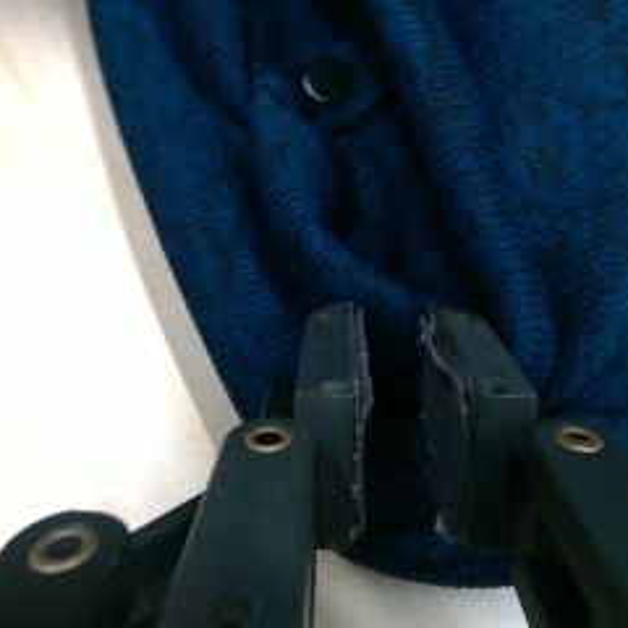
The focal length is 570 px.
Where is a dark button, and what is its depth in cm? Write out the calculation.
Position in the image: (331, 79)
Opposite edges: (302, 81), (354, 81)
Apparent size = 354 − 302 = 52 px
Actual size ≈ 1.1 cm
Distance = focal length × actual size ÷ apparent size = 570 × 1.1 ÷ 52 = 12.1 cm
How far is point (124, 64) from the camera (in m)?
0.123
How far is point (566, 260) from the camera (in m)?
0.100
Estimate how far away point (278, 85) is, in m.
0.116
